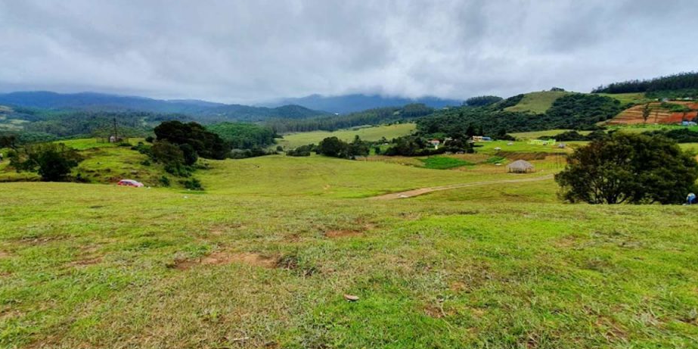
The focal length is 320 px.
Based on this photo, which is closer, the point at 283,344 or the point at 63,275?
the point at 283,344

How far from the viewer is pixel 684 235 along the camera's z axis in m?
7.90

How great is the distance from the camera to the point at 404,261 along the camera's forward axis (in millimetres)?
6445

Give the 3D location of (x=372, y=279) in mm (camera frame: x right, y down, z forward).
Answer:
(397, 1839, 5606)

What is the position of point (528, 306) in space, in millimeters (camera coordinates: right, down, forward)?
(2555, 1890, 4674)

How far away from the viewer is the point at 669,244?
7.26m

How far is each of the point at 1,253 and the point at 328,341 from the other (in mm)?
7598

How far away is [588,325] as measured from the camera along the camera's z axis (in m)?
4.22

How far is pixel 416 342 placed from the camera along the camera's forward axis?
3.89 m

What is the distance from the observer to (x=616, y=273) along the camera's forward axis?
5778mm

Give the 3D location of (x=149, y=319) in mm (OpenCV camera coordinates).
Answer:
(-2706, 1966, 4232)

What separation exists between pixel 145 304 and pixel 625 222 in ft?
38.8

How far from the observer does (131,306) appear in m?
4.55

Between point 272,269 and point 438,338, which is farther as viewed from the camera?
point 272,269

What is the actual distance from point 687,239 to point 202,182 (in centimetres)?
5360

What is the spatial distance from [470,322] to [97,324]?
489cm

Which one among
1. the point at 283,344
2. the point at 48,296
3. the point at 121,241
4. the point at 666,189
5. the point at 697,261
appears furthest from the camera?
the point at 666,189

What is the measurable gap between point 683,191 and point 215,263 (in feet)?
93.4

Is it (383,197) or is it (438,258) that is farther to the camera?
(383,197)

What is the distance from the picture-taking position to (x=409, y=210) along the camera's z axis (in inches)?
508

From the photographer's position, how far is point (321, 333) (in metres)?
4.05

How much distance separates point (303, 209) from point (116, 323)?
9.66 m

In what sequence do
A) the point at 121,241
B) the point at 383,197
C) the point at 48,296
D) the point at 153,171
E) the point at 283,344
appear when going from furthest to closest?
the point at 153,171
the point at 383,197
the point at 121,241
the point at 48,296
the point at 283,344
